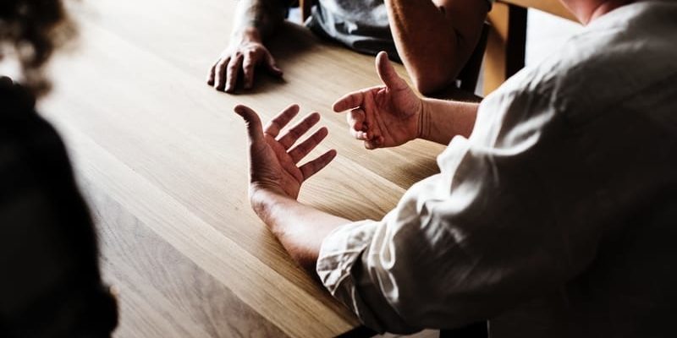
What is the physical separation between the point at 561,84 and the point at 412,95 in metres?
0.62

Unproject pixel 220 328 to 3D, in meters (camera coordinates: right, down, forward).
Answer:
(-0.16, 0.21, 1.08)

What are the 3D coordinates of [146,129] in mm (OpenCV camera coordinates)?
(-365, -75, 1541)

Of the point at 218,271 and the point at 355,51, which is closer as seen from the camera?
the point at 218,271

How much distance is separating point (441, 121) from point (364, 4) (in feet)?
1.86

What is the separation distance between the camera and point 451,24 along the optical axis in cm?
185

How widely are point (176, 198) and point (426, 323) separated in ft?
1.76

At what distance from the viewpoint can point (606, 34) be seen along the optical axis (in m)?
0.93

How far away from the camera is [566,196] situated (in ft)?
3.00

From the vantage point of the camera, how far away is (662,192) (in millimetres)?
932

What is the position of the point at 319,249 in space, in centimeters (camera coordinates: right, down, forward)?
(-3, 12, 115)

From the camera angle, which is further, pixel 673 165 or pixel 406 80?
pixel 406 80

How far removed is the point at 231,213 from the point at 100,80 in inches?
23.0

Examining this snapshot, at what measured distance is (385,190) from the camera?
137cm

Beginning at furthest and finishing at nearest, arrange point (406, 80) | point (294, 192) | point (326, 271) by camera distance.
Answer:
point (406, 80), point (294, 192), point (326, 271)

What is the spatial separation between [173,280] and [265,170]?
0.87ft

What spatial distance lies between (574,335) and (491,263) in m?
0.21

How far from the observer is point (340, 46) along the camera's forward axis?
1.86 meters

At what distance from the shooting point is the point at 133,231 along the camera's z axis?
1.27 metres

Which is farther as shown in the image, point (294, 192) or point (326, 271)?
point (294, 192)

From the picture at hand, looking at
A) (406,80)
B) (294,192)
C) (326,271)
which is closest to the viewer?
(326,271)

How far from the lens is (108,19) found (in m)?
1.97

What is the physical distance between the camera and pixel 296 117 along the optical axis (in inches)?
61.2
